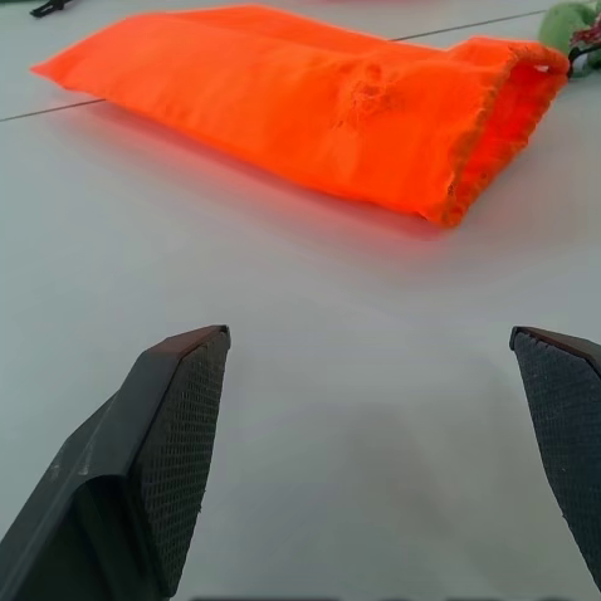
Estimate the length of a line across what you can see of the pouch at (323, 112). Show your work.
Actual size ≈ 22.4 cm
Endpoints: (43, 77), (528, 139)
Size in the image = √((528 − 43)² + (139 − 77)²) = 489 px
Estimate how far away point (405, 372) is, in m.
0.127
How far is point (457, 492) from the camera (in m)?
0.107
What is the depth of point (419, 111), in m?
0.172
